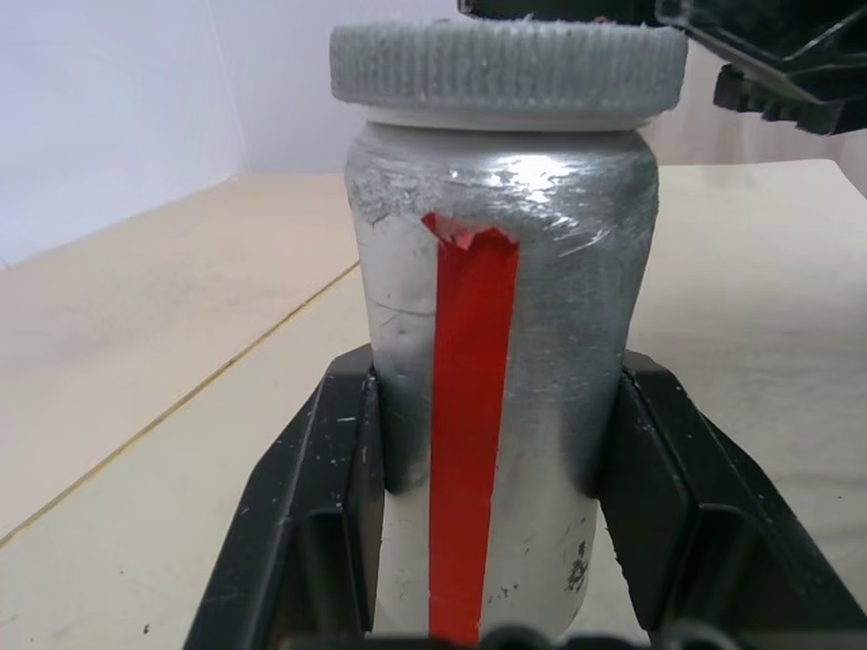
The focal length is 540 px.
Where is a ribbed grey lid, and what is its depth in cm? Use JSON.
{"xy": [508, 65], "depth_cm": 5.6}
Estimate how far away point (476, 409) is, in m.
0.07
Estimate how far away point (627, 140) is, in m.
0.06
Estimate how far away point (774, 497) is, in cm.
6.2
